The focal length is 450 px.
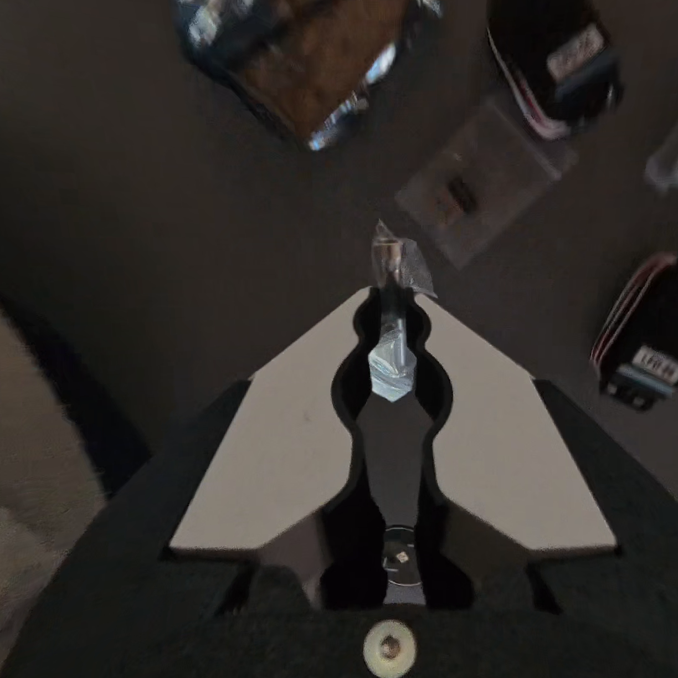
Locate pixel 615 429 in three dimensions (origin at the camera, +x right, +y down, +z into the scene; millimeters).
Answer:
(117, 38, 174)

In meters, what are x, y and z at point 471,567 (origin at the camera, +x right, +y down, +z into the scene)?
(0.021, 0.037, 0.069)

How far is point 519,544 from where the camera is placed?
61 mm

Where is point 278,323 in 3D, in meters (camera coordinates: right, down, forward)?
(-0.027, -0.007, 0.216)

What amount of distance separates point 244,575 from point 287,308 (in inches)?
6.17

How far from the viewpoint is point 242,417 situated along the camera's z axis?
0.293ft

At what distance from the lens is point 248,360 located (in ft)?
0.737

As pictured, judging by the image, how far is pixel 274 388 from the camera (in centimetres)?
9.6

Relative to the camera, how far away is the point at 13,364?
0.189 meters

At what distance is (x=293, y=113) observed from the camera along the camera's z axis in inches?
6.72

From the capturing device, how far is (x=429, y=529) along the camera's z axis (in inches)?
3.00

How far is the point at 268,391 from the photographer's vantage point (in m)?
0.095

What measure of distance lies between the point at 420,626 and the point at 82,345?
0.251 meters

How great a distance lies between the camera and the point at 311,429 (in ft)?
0.278
